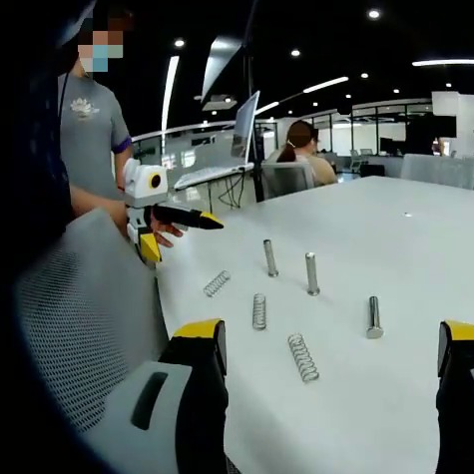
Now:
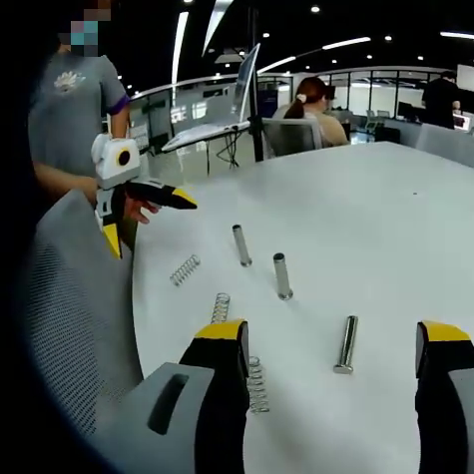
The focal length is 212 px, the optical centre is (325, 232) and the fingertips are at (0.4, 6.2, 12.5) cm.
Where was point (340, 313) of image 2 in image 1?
[363, 297]
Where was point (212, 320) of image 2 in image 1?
[253, 317]
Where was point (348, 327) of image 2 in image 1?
[372, 304]
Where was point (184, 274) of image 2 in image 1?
[215, 288]
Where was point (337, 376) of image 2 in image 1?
[369, 341]
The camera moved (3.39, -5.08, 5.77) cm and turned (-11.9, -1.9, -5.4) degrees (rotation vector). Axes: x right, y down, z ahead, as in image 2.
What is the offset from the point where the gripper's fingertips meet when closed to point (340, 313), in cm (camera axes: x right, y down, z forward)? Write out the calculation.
Match in image 1: (363, 297)
Lens distortion: small
With the camera's turn undone = (363, 297) rotated by (11.9, 1.9, 5.4) degrees = (365, 255)
Shift in y = 255 - 313 = -58 px
Pixels from centre = 255 - 232 = 23 px
Depth = (focal length * move down - pixels from centre * move ahead) / shift = (212 * (-5.08) - 23 * 5.77) / (-58) = (-1076.96 - 132.71) / (-58) = -1209.67 / (-58) = 20.9 cm
Right of the camera ~ 1.6 cm
Down from the camera ~ 8.5 cm
From the fingertips = (right, down, depth) - fingertips = (1.6, 8.5, 20.9) - (0.4, 6.2, 12.5) = (1.2, 2.3, 8.4) cm
Between the fingers? no
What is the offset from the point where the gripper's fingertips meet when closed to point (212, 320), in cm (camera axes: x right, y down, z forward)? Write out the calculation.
Match in image 1: (253, 317)
Lens distortion: too large to triangulate
Depth by eye ~ 19.0 cm
Right of the camera ~ -12.2 cm
Down from the camera ~ 9.5 cm
From the fingertips = (right, down, depth) - fingertips = (-12.2, 9.5, 19.0) - (0.4, 6.2, 12.5) = (-12.6, 3.3, 6.5) cm
Between the fingers? no
